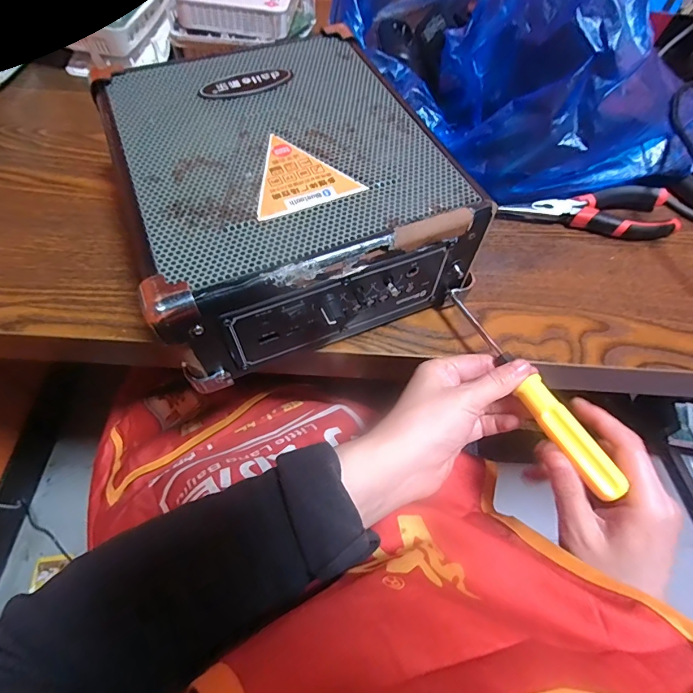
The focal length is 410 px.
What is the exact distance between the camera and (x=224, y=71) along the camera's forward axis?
1.017 ft

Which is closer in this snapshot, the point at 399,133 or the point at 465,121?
the point at 399,133

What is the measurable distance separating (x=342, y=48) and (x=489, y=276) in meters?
0.222

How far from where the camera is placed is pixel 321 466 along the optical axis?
215mm

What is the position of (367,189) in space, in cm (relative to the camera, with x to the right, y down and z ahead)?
(1.3, -9.7, 25.4)

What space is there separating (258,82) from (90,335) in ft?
0.739

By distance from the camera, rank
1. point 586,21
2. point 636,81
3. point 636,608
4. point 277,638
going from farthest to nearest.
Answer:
point 636,81 > point 586,21 > point 636,608 > point 277,638

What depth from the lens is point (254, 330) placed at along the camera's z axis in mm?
247

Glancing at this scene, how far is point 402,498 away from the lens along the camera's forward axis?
0.235 metres

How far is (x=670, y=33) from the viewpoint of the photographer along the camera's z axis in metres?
0.540

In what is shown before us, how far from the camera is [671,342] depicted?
32.0 cm

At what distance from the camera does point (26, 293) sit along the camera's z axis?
31.5 cm

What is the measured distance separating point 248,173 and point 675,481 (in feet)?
3.808

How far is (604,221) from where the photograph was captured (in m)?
0.368

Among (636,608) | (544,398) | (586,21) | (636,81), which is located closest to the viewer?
(636,608)

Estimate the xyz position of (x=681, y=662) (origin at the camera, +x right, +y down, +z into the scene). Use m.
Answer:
(0.143, 0.135, 0.175)

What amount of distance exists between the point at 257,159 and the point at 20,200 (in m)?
0.249

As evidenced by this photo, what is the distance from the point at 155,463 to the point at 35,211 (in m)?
0.247

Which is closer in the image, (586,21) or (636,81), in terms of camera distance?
(586,21)

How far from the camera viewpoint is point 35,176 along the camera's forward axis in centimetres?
38.1

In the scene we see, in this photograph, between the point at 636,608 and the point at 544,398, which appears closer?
the point at 636,608

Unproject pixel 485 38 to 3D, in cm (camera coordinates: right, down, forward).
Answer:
(12.1, -26.7, 35.5)

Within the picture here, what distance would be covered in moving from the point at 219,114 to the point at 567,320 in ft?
0.997
